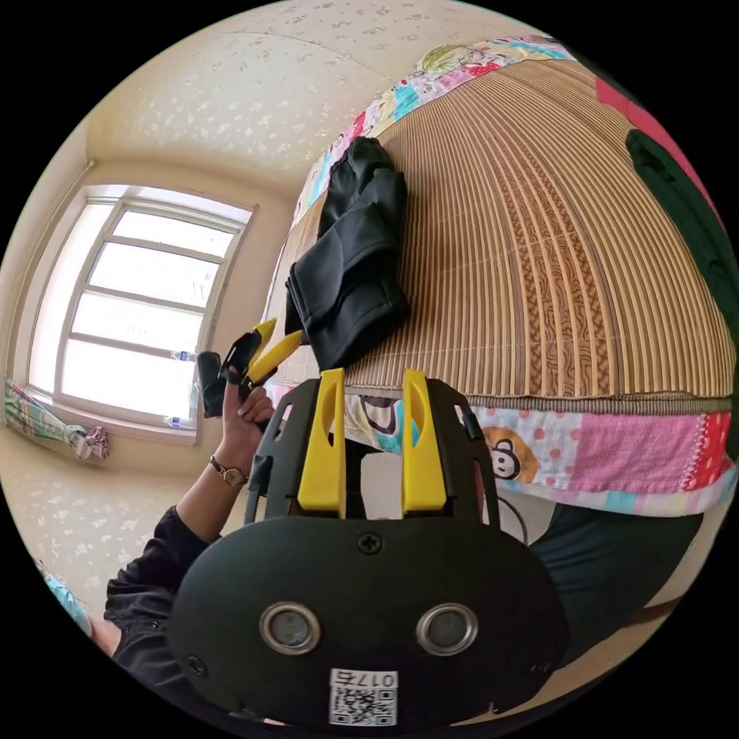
Camera-to-point column 243, row 224 range? 1.4 m.
What distance is point column 186, row 268 from the camera at? 1.2 m.
How far does point column 436, row 316 lie from the point of view of this shot? 0.2 m.
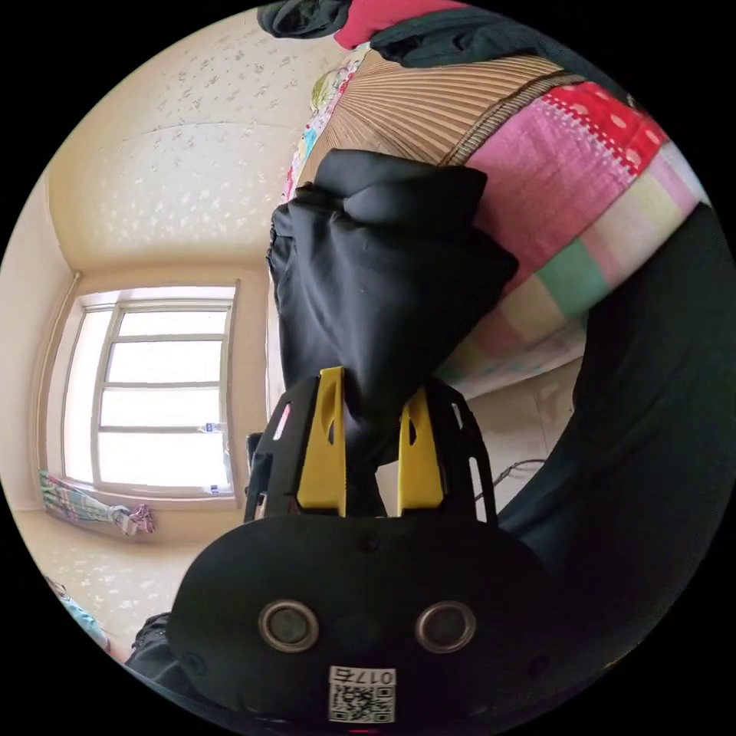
Camera-to-point column 214, row 434 range? 1.3 m.
What distance is point column 239, row 274 from the camera at? 1.7 m.
How far does point column 244, row 363 lie from the point of view of this shot? 1.5 m.
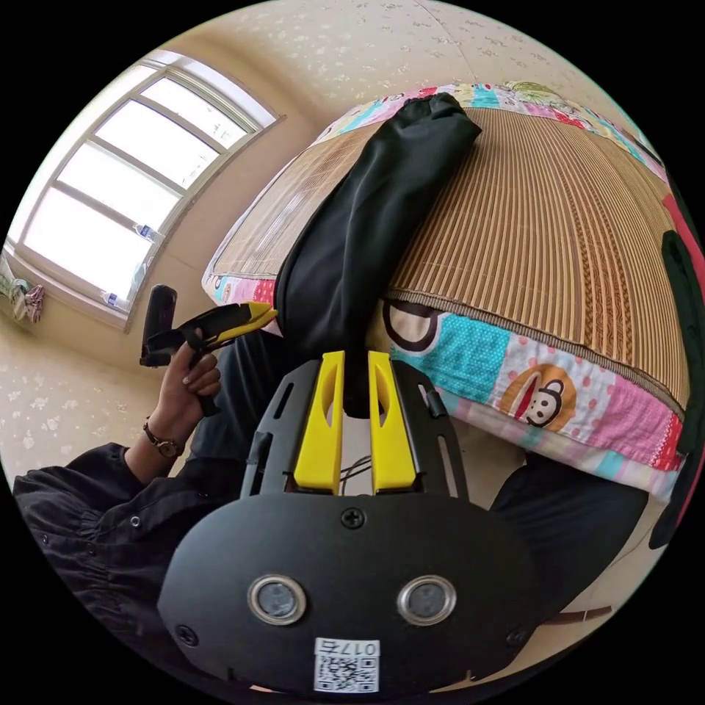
Camera-to-point column 319, row 243 range? 0.3 m.
What distance is point column 299, row 276 from the camera at? 0.3 m.
How far does point column 476, row 415 lie from the point of view of this shot? 0.2 m.
